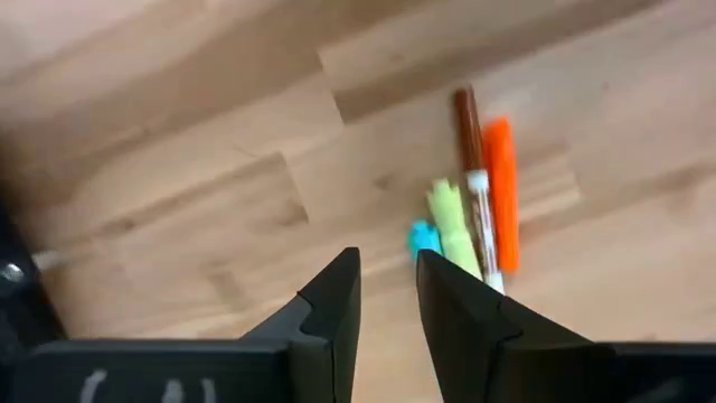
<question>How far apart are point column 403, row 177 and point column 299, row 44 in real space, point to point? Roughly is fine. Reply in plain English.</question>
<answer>They're about 10 centimetres apart.</answer>
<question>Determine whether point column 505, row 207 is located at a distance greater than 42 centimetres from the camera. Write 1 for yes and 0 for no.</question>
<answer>0</answer>
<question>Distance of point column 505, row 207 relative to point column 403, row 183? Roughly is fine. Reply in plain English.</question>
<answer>About 6 centimetres apart.</answer>
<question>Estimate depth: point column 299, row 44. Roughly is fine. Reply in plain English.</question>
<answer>Point column 299, row 44 sits about 20 centimetres away.</answer>
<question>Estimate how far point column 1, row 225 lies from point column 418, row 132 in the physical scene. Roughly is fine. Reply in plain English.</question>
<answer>Looks like 24 centimetres.</answer>
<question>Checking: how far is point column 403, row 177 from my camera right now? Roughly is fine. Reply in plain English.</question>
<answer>The depth is 22 centimetres.</answer>
